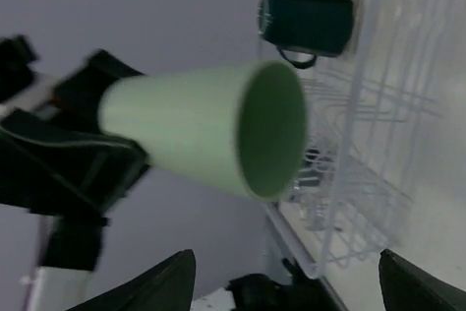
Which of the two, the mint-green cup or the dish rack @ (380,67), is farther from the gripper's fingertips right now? the dish rack
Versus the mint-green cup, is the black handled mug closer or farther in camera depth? farther
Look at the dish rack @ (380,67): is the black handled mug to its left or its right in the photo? left
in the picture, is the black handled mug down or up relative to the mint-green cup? up
